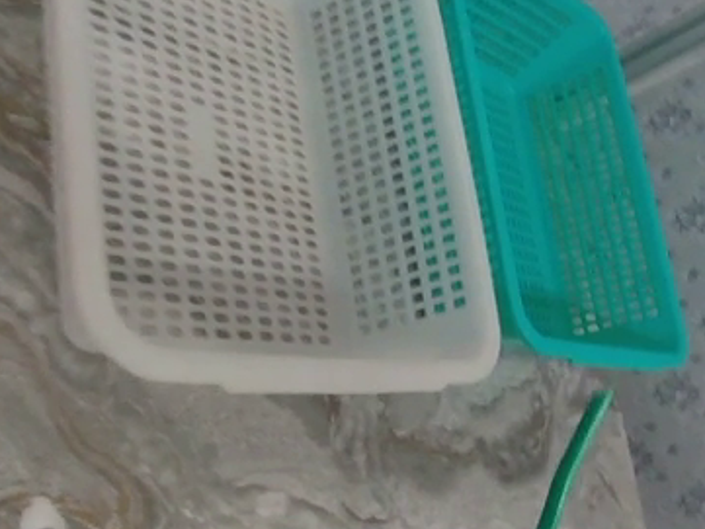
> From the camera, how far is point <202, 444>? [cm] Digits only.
41.9
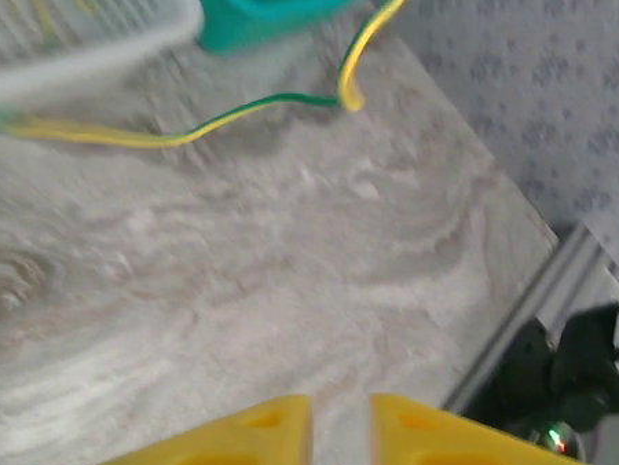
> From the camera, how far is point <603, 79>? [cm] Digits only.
63.5
